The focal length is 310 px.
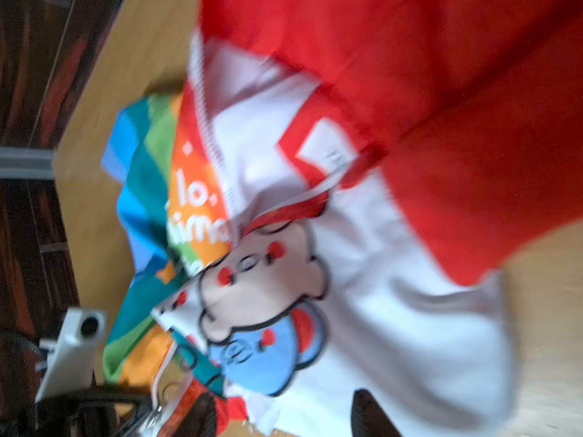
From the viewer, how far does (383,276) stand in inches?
6.78

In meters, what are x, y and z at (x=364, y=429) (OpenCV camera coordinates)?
(0.018, 0.050, 0.077)

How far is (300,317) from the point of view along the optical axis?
0.564ft

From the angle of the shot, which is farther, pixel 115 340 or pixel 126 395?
pixel 115 340

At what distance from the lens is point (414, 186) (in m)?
0.16

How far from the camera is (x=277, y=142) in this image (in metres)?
0.22

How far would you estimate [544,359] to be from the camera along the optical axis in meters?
0.16

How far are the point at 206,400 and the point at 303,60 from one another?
189 millimetres

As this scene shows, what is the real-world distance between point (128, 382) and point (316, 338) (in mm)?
213

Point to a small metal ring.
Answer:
(170, 392)

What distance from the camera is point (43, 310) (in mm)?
675

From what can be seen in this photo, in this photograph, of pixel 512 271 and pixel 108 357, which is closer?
pixel 512 271

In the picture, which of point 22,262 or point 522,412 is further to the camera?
point 22,262

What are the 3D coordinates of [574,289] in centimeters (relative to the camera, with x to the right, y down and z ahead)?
(13.1, 3.1, 14.7)

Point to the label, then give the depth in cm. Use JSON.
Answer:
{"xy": [329, 152], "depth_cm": 20.4}

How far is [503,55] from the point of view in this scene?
147 mm

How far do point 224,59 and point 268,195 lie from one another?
0.10 metres

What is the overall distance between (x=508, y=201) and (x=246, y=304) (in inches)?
5.50

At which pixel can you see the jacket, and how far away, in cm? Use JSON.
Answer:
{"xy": [379, 294], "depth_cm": 17.0}

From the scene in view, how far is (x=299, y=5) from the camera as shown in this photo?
19.7cm
